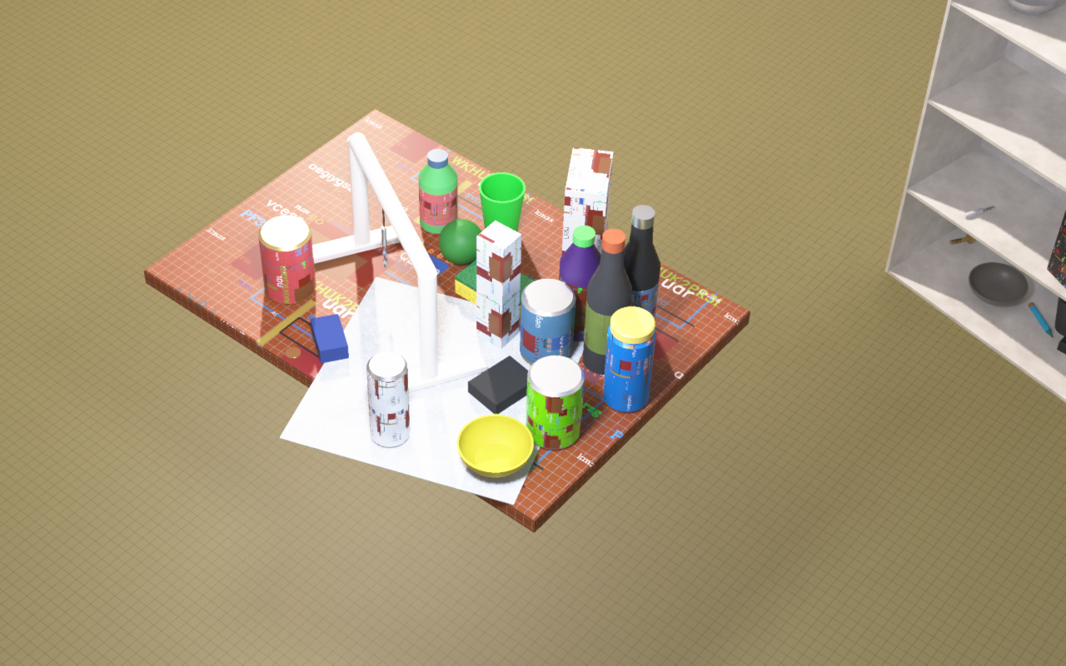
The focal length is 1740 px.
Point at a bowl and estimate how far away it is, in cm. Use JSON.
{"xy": [495, 444], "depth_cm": 230.7}
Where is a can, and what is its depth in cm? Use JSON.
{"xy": [388, 399], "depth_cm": 223.3}
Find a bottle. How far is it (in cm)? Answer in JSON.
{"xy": [437, 192], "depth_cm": 255.0}
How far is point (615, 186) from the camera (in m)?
4.04
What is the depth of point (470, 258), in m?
2.53
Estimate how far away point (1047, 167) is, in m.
3.37
